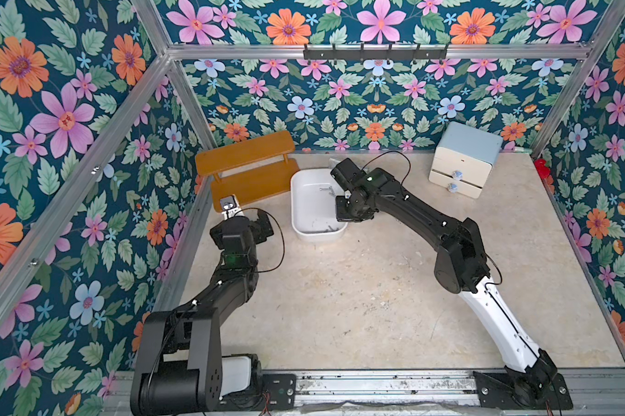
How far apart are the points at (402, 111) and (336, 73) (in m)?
0.260
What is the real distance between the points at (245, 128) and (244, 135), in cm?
3.3
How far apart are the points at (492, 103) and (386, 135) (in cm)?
36.6
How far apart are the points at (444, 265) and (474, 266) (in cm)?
7.0
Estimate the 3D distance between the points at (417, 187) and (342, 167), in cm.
40.5
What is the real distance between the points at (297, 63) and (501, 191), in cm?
76.4
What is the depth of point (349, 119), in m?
1.154
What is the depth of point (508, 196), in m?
1.099
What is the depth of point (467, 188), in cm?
106.9
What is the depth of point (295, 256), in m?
0.977
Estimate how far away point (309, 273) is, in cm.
93.8
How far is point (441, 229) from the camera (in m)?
0.638
